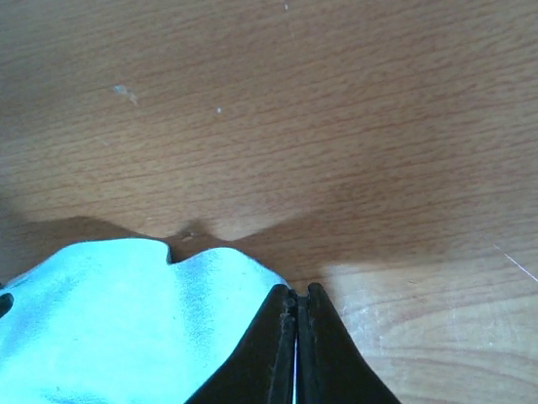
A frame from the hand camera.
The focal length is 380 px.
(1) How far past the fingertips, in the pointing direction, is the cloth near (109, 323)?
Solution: 0.6 in
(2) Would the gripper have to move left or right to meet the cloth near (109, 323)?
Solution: left
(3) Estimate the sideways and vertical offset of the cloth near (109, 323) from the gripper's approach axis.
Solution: left: 2.4 in and down: 1.2 in
